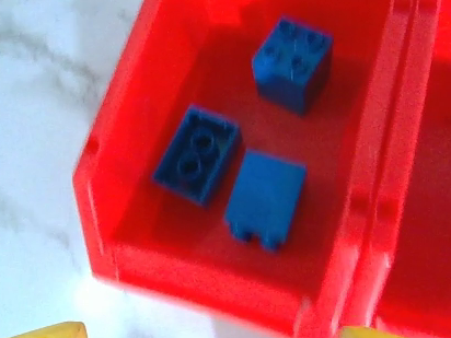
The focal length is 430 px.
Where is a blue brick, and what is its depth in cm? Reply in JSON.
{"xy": [193, 166], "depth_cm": 23.9}
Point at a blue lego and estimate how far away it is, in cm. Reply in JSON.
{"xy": [268, 185], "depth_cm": 21.2}
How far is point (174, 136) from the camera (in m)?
0.238
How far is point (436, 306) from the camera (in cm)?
20.9
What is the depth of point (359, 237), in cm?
15.3
